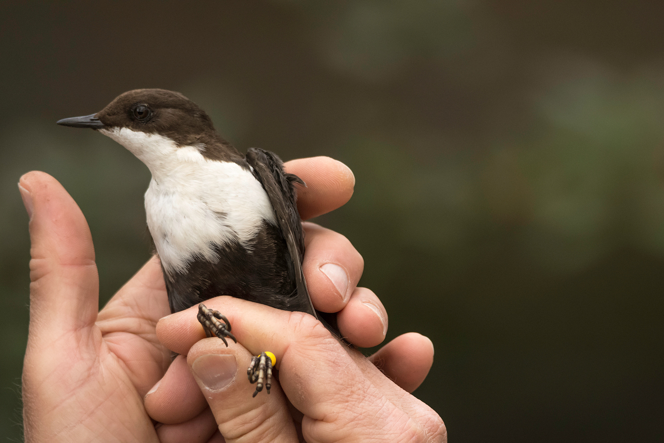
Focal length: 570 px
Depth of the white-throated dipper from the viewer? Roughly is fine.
around 21 cm
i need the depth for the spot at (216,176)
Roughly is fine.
around 22 cm
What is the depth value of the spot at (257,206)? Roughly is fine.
around 22 cm
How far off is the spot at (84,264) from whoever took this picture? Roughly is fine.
around 22 cm
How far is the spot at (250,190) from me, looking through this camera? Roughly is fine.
around 22 cm
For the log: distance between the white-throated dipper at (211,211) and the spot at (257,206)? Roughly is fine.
around 2 cm
